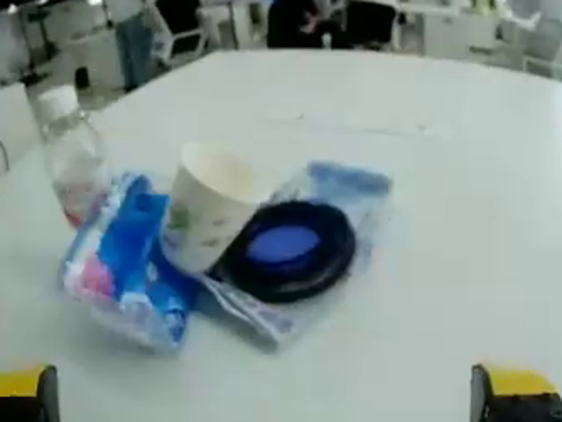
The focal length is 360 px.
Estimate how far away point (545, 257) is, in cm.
26.2
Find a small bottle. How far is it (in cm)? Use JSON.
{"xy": [75, 154], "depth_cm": 25.7}
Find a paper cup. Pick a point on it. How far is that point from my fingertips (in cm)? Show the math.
Where the fingertips would meet: at (289, 362), depth ≈ 12.8 cm
Paper cup: at (216, 194), depth ≈ 24.4 cm
Ahead = object depth - fingertip depth = 24.4 - 12.8 = 11.6 cm
Right of the fingertips ≈ -4.1 cm
Down from the fingertips ≈ -7.0 cm
Straight-line distance = √(ahead² + right² + down²) = √(11.6² + (-4.1)² + (-7.0)²) = 14.2 cm
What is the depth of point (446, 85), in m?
0.685
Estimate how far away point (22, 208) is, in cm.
45.1
